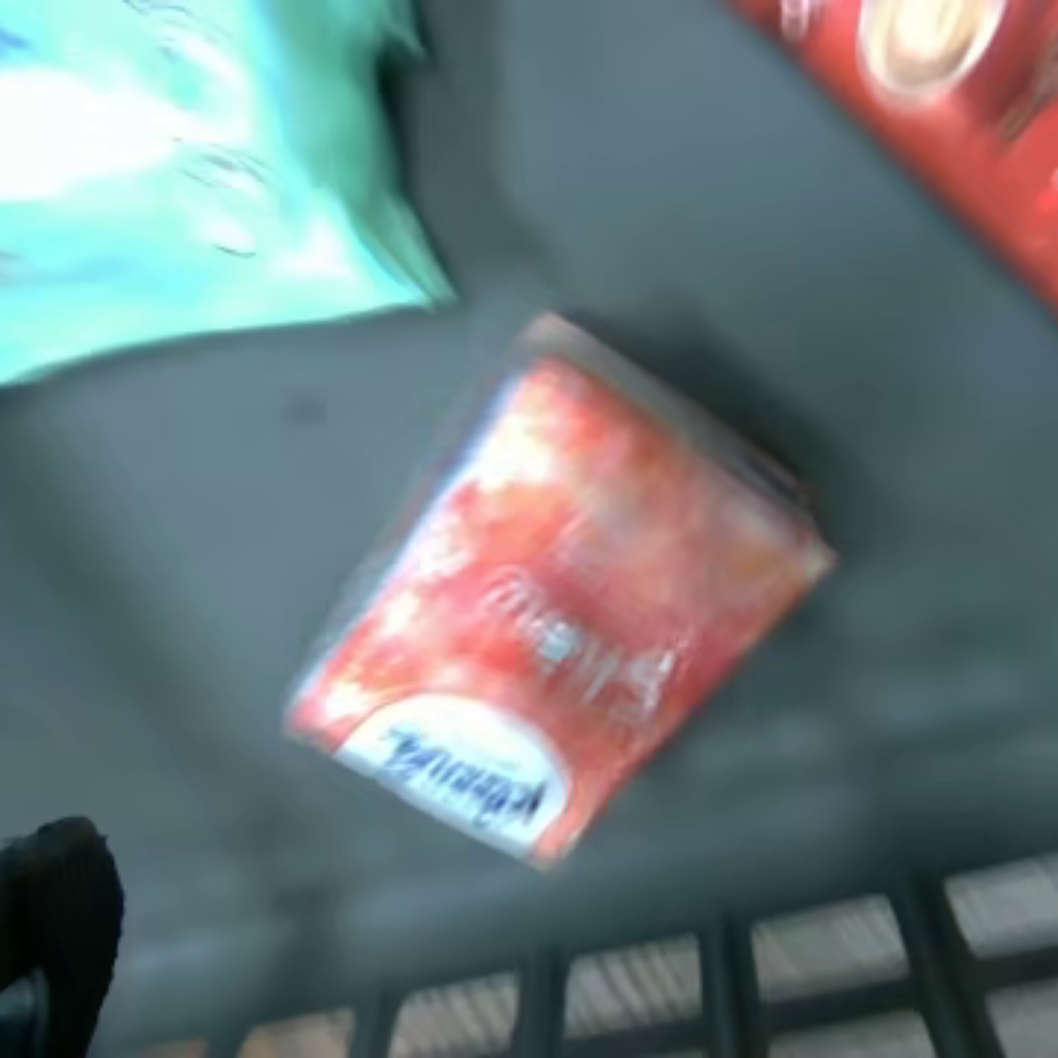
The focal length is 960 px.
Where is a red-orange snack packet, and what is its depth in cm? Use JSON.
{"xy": [612, 553], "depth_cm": 13.6}
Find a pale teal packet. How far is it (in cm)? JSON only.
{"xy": [4, 189], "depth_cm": 12.1}
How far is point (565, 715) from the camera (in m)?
0.144
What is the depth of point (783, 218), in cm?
14.1
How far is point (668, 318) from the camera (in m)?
0.149
